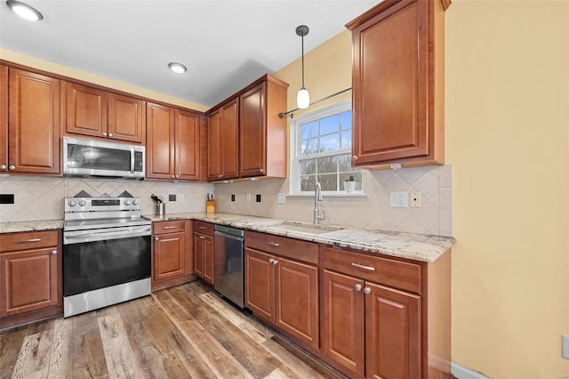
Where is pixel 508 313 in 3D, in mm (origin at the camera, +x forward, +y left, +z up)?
(1400, -1295, -718)

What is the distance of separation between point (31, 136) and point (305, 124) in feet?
9.08

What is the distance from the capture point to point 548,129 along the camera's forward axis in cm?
128

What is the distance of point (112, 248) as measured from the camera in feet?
8.33

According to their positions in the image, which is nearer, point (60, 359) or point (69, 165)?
point (60, 359)

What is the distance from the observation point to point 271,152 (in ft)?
8.68

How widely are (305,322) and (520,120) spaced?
71.7 inches

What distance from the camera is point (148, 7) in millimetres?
1918

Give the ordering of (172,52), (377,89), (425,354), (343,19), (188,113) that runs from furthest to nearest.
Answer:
(188,113) > (172,52) > (343,19) > (377,89) > (425,354)

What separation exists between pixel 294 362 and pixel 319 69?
2.54 meters

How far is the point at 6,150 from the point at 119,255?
1406 millimetres

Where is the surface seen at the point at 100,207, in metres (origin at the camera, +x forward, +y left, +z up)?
(2.92, 2.22, -0.22)

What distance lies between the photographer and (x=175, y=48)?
8.07 ft

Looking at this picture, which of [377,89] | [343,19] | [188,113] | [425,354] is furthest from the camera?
[188,113]

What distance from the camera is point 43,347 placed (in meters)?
1.85

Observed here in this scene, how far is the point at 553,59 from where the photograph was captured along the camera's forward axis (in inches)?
49.9

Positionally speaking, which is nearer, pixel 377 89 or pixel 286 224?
pixel 377 89

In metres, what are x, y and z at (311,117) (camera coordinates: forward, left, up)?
(2.57, -0.29, 0.76)

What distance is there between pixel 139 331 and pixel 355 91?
264cm

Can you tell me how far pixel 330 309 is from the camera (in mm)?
1572

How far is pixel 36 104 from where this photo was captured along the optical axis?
7.94ft

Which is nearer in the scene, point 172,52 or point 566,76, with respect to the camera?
point 566,76

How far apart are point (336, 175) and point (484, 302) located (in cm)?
142
